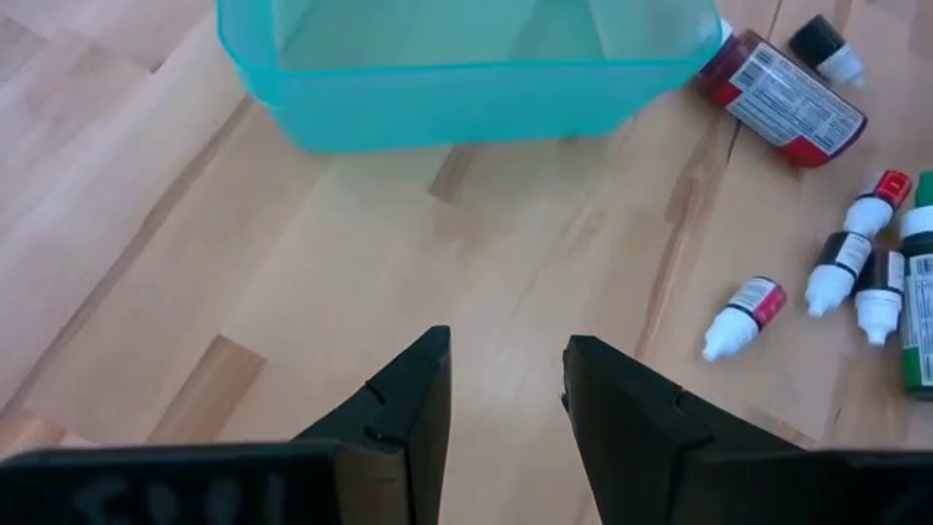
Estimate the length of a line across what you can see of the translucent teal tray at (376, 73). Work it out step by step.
Actual span ~ 17.3 cm
Edge pixels: (242, 75), (688, 75)
Span in the image = 688 - 242 = 446 px
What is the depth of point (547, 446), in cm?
19.9
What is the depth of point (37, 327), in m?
0.176
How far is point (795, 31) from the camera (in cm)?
28.8
